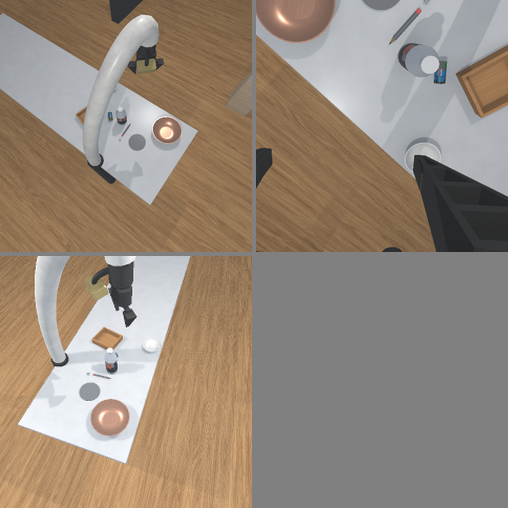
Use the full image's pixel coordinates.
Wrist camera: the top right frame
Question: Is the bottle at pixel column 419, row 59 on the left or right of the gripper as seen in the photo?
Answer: right

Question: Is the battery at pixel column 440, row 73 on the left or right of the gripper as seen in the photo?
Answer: right

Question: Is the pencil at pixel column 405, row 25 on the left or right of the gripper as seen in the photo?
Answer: right

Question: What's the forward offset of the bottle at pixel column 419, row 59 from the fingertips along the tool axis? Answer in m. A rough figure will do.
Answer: 0.30 m

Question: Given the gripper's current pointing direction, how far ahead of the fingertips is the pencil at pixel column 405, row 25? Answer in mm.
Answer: 420 mm

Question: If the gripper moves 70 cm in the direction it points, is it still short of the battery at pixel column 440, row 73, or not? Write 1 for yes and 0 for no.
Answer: 0

